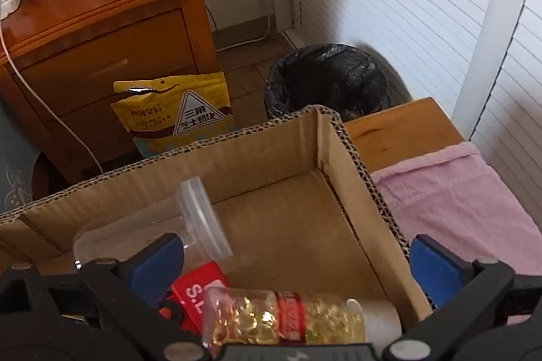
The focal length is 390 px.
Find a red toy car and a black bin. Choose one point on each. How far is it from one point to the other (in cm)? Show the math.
Red toy car: at (193, 297), depth: about 19.4 cm
Black bin: at (327, 80), depth: about 87.0 cm
Difference across the image: about 26.7 cm
Depth difference = 87.0 - 19.4 = 67.6 cm
Straight-line distance = sqrt(difference across the image^2 + depth difference^2) = sqrt(26.7^2 + 67.6^2) = 72.7 cm
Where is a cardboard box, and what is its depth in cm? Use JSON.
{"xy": [353, 157], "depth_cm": 20.8}
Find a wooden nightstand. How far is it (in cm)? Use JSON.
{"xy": [105, 33], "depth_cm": 64.0}
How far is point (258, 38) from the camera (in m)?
1.29
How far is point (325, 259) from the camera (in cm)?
23.4
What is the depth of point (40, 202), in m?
0.20
